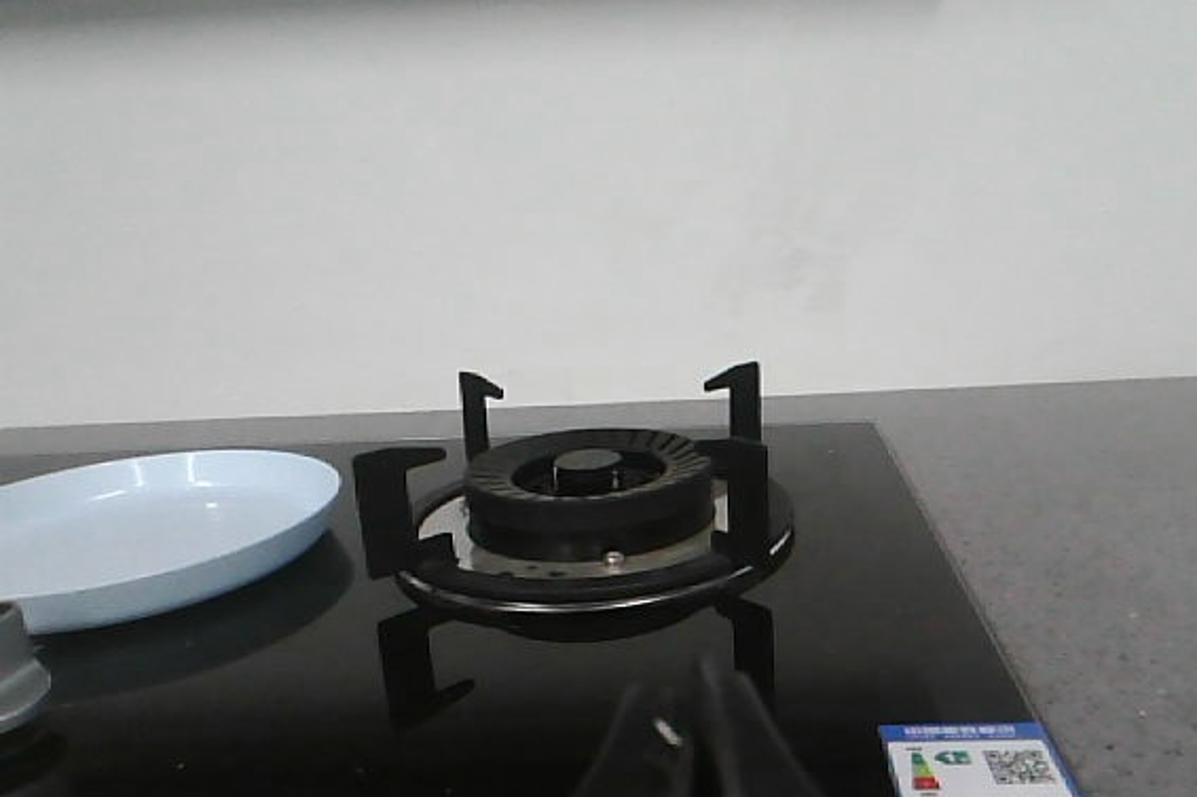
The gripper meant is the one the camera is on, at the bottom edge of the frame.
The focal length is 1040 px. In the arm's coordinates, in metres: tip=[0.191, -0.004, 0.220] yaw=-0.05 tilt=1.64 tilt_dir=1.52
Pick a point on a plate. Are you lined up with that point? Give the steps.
Plate: at (130, 538)
Where the gripper would land if it went straight down: below the picture
Gap right in the picture ≈ -0.263 m
Gap up in the picture ≈ 0.351 m
Picture right, in the arm's axes = (cos(yaw), sin(yaw)) = (cos(-0.05), sin(-0.05)) = (0.999, -0.050)
Picture up, in the arm's axes = (-sin(yaw), cos(yaw)) = (0.050, 0.999)
Move = gap right × picture right + gap up × picture up = -0.263 × (0.999, -0.050) + 0.351 × (0.050, 0.999) = (-0.245, 0.364) m
Target = tip + move = (0.191, -0.004) + (-0.245, 0.364) = (-0.054, 0.360) m
Length of the move = √((-0.245)² + 0.364²) = 0.439 m
Lined up (within 0.02 m)? 0.439 ≥ 0.02, so no
